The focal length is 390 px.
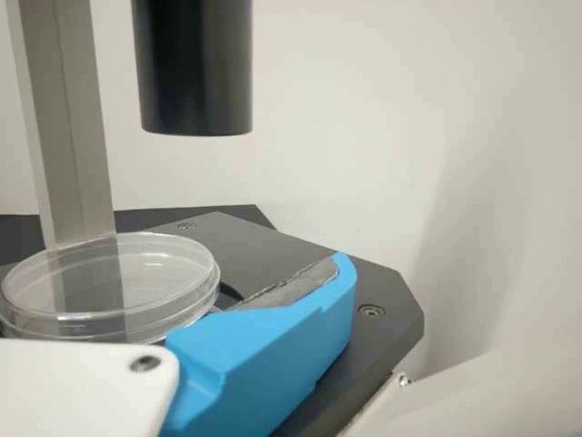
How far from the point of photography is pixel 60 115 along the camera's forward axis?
0.248 m

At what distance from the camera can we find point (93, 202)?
0.880 feet

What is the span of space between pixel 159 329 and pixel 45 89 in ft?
0.564

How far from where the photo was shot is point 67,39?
0.804 feet

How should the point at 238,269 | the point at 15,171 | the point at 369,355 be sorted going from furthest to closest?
the point at 15,171, the point at 238,269, the point at 369,355

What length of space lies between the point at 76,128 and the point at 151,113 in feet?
0.400

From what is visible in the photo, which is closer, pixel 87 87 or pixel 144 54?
pixel 144 54

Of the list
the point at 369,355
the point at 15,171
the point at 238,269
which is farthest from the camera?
the point at 15,171

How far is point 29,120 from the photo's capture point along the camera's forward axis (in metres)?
0.244

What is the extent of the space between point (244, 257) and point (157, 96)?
10.4 centimetres

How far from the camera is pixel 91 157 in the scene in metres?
0.263

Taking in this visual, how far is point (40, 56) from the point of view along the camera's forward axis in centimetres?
23.6

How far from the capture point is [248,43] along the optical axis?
16.4 centimetres

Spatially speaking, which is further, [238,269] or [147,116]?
[238,269]

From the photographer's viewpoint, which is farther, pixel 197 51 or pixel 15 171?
pixel 15 171

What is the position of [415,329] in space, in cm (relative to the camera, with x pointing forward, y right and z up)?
(15.9, 5.1, -4.4)

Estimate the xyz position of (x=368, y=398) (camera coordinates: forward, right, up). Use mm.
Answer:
(137, 28, -61)

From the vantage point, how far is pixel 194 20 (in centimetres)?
14.8

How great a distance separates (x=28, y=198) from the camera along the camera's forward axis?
0.872 m

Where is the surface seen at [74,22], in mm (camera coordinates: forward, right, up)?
(246, -131, 121)

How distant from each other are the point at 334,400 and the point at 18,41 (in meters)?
0.257

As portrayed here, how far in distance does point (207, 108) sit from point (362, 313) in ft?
0.341
